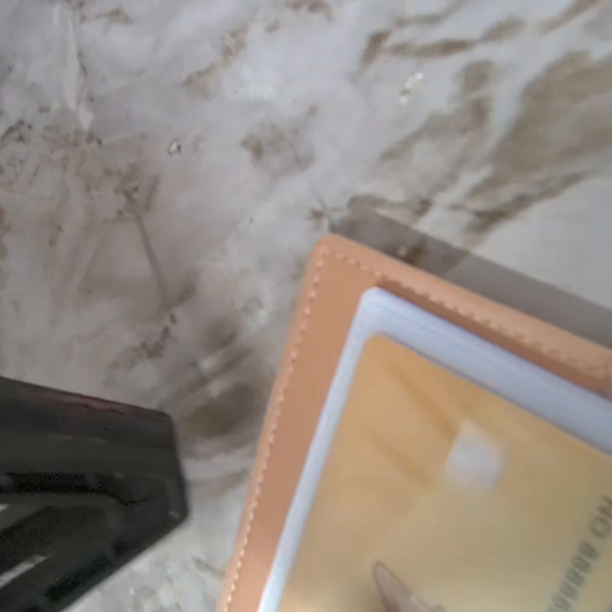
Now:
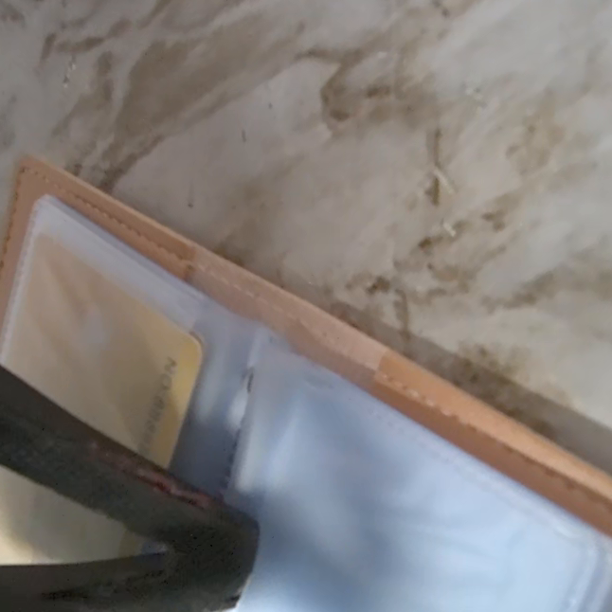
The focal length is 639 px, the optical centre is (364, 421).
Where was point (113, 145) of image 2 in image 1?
[489, 180]
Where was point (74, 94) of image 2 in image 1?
[420, 111]
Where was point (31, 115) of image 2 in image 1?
[345, 132]
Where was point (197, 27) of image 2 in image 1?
out of view
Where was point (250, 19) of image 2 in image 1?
out of view
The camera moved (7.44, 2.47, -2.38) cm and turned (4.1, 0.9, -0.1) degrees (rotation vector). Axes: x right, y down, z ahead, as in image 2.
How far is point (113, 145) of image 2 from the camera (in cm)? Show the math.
Match in image 1: (489, 180)
Lens distortion: small, but non-square pixels can throw off triangulation
Depth by eye ≈ 13.7 cm
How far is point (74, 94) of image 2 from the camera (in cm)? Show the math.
Match in image 1: (420, 111)
Lens distortion: small, but non-square pixels can throw off triangulation
Depth by eye ≈ 14.5 cm
